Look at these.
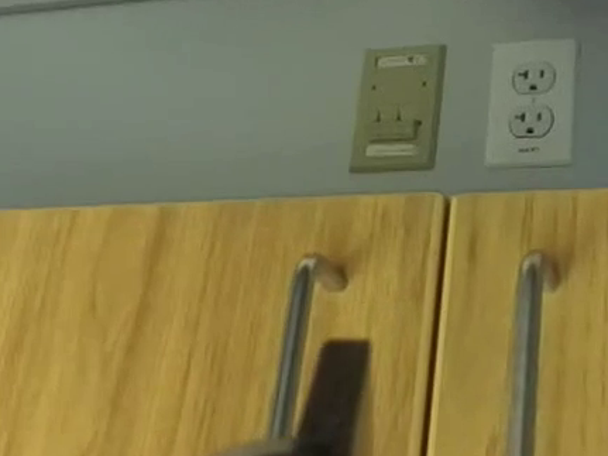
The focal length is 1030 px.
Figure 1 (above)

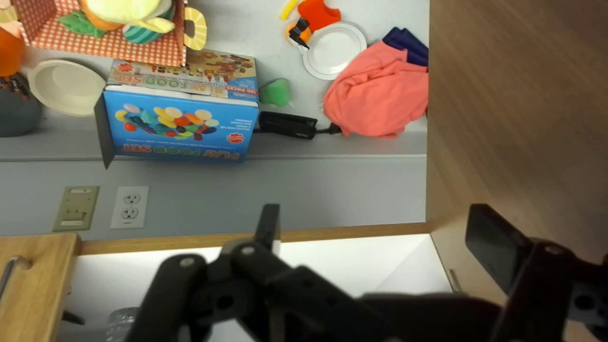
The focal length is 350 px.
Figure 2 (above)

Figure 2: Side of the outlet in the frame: left.
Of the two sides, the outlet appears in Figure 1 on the right.
